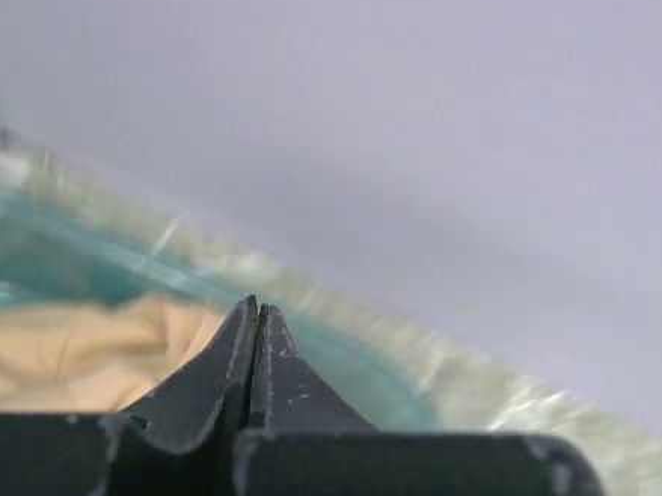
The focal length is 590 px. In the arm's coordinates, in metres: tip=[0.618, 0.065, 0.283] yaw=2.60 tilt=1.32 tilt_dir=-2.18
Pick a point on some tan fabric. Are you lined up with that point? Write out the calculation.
Tan fabric: pixel (64, 356)
Spot straight below the gripper: (174, 435)
Error right in the image ≈ -0.071 m
Error up in the image ≈ 0.036 m
Image right, in the arm's axes = (cos(yaw), sin(yaw)) = (cos(2.60), sin(2.60)) = (-0.857, 0.516)
Image up, in the arm's axes = (-sin(yaw), cos(yaw)) = (-0.516, -0.857)
Move = error right × image right + error up × image up = -0.071 × (-0.857, 0.516) + 0.036 × (-0.516, -0.857) = (0.042, -0.067) m
Target = tip + move = (0.618, 0.065) + (0.042, -0.067) = (0.660, -0.002) m
Length of the move = √(0.042² + (-0.067)²) = 0.079 m
Lined up (within 0.02 m)? 0.079 ≥ 0.02, so no
